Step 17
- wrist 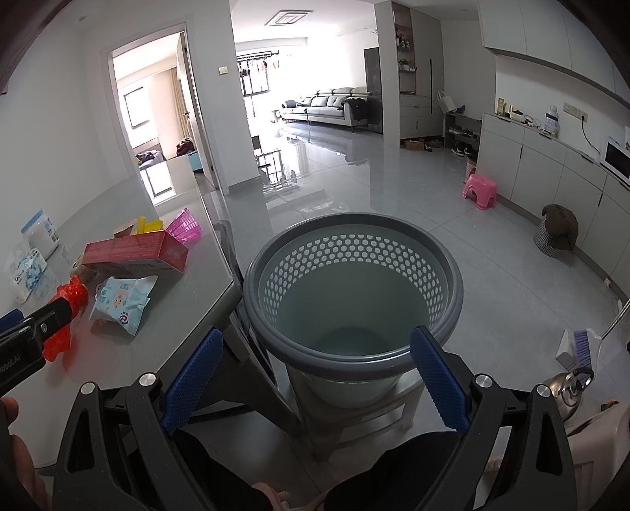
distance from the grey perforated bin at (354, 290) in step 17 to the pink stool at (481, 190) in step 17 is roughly 76.8 inches
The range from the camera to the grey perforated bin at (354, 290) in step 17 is 17.2 inches.
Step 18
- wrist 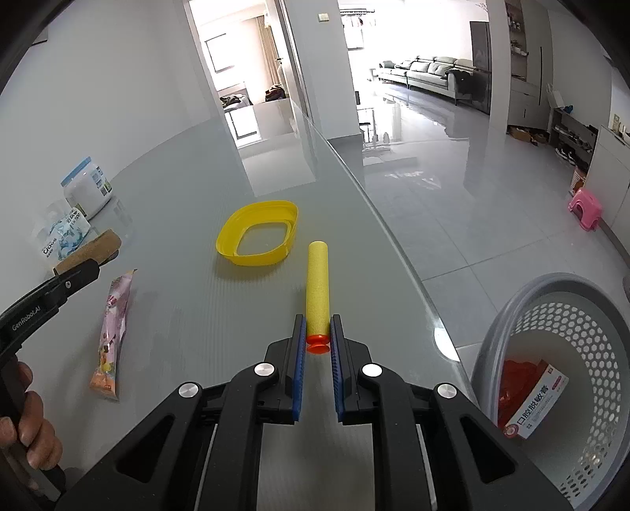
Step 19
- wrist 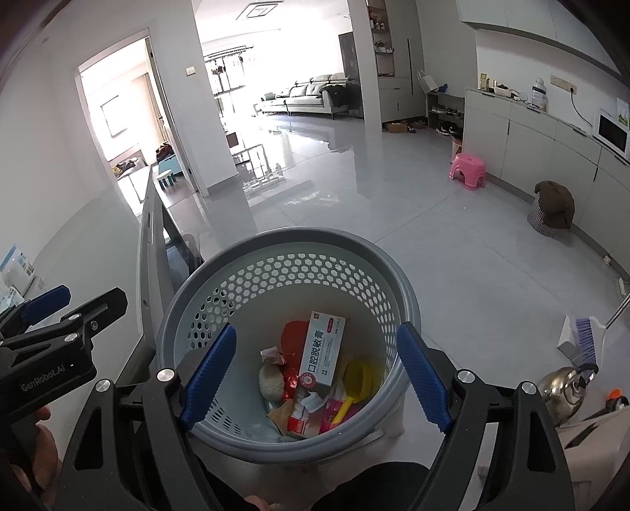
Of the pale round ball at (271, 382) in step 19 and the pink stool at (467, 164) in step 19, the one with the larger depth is the pink stool.
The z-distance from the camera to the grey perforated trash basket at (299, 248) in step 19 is 12.4 inches.
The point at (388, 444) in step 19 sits 24.6 inches from the camera.
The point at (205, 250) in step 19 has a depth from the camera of 61.7 inches.
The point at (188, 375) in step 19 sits 2.9 inches from the camera.
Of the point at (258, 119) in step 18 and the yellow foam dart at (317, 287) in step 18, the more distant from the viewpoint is the point at (258, 119) in step 18.
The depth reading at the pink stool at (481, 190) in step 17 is 65.0 inches.
